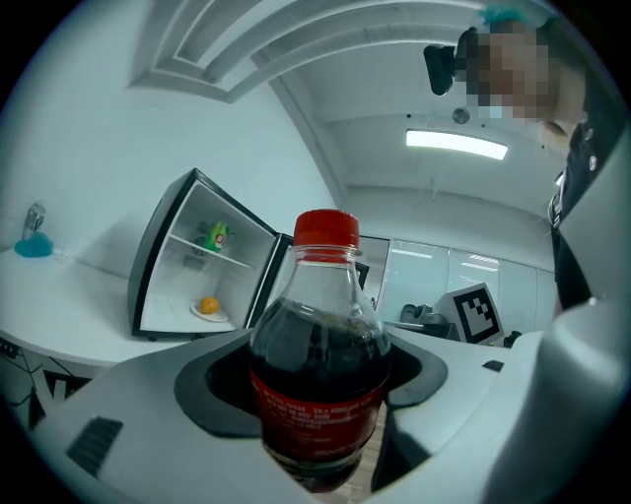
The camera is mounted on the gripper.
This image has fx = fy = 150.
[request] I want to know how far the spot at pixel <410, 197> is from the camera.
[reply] 8.2 ft.
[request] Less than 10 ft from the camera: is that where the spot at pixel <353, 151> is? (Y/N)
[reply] Y.
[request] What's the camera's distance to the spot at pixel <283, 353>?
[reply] 0.2 ft.
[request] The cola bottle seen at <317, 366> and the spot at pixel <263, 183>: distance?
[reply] 3.9 ft.
